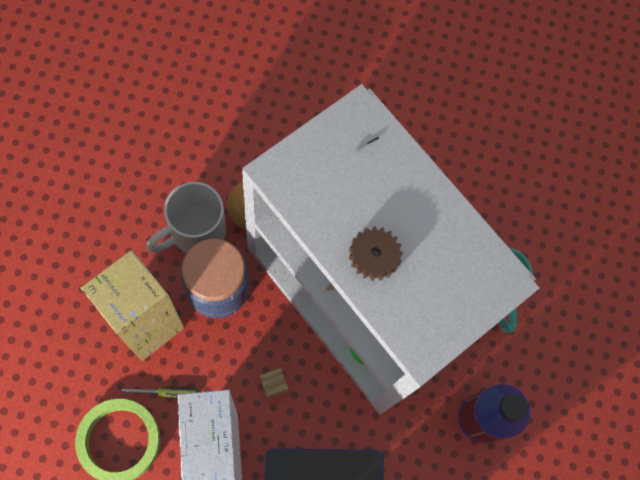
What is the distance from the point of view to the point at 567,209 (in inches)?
46.31

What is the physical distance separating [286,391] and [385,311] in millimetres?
301

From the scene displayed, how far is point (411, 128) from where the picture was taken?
119.7 cm

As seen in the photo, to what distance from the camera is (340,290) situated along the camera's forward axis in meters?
0.83

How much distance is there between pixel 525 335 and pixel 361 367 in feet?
0.74

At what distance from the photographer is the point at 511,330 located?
1064 millimetres

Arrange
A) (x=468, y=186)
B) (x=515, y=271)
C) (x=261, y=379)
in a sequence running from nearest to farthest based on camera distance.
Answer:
(x=515, y=271) → (x=261, y=379) → (x=468, y=186)

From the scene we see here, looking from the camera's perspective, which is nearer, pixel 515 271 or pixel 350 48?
pixel 515 271

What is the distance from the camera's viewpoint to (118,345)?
1084mm

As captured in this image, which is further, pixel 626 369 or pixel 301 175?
pixel 626 369

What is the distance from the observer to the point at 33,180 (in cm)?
114.0

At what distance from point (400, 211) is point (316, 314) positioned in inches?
11.27

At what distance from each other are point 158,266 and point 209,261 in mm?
130

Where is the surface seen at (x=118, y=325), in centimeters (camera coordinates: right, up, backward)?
(-21.2, -9.0, -89.3)

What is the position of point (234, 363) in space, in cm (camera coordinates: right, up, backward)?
(-11.0, -15.8, -108.6)

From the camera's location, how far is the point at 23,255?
1.11 meters

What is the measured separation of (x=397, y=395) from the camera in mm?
913

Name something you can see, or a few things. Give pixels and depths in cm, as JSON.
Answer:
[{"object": "cube", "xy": [273, 383], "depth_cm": 105.4}, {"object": "jar", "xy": [215, 278], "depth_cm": 100.9}]
